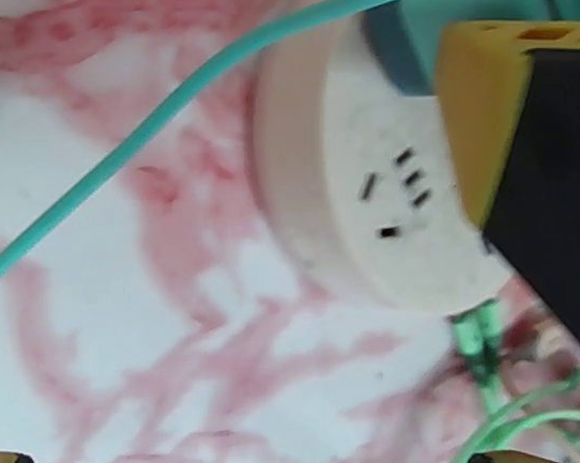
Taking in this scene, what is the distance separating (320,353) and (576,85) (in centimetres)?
12.4

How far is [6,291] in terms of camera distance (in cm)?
15.0

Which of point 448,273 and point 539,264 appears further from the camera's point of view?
point 448,273

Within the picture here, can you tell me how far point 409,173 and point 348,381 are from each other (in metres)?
0.069

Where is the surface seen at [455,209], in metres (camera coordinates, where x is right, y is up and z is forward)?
(0.045, 0.005, 0.194)

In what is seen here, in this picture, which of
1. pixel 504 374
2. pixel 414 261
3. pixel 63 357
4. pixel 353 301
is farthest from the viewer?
pixel 504 374

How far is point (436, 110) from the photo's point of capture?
0.186 metres

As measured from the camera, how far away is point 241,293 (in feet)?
0.618

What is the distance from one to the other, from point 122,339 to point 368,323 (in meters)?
0.080

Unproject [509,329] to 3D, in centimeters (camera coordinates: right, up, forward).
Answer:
(8.4, -3.9, 26.5)

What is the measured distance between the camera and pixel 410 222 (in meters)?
0.184

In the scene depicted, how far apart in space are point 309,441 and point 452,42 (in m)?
0.125

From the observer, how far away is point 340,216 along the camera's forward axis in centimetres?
17.0

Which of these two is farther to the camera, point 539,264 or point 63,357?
point 63,357

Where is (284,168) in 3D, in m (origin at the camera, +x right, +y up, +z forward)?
(-0.001, 0.016, 0.179)

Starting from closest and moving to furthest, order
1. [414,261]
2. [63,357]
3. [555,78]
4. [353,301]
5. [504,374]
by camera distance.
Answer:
1. [555,78]
2. [63,357]
3. [414,261]
4. [353,301]
5. [504,374]

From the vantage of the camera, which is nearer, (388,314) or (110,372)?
(110,372)

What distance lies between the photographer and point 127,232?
0.167 meters

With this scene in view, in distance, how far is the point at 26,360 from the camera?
153 mm

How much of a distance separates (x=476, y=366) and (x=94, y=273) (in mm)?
145

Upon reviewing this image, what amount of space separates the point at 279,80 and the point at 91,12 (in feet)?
0.164

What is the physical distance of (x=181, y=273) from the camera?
17.7 cm

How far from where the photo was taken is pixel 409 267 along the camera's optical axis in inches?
7.31
